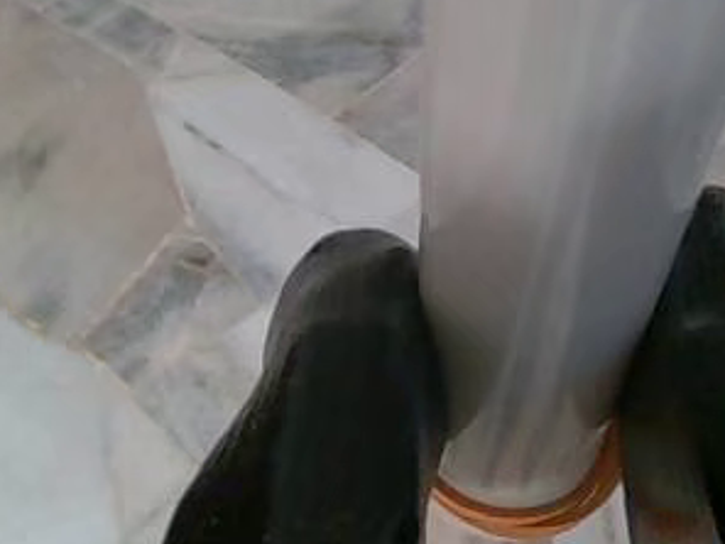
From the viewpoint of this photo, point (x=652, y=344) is 8.2 cm away.
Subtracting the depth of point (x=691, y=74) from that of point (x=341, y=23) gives 110.7 cm.
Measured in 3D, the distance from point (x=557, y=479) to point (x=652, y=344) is 2.2 cm.
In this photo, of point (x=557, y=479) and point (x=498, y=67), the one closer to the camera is point (x=498, y=67).
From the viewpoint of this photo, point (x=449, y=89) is 6.6 cm away.
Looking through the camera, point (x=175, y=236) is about 96.5 cm away.
